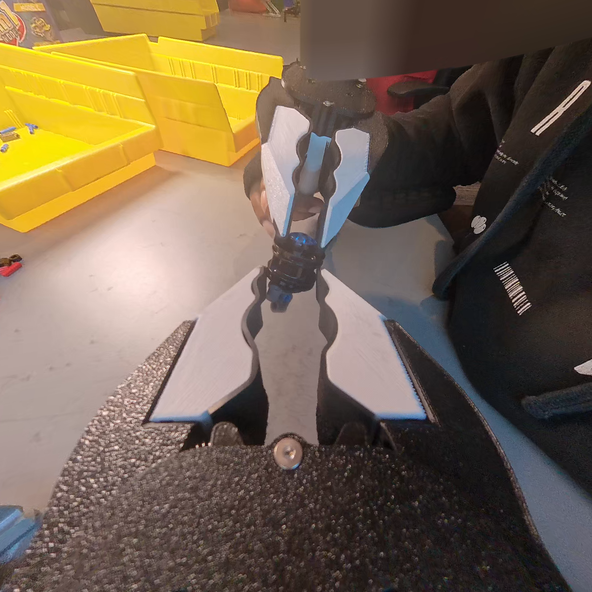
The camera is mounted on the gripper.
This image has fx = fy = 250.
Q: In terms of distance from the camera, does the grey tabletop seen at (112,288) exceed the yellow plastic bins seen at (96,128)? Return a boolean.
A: False
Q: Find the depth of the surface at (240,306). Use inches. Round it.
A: The depth is 4 in.
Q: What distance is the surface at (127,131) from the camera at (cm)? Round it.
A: Close to 35 cm.
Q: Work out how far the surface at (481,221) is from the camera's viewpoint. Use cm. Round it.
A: Approximately 23 cm.
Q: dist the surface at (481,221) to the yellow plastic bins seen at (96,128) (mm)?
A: Approximately 516 mm.
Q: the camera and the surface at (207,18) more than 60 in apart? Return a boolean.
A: False
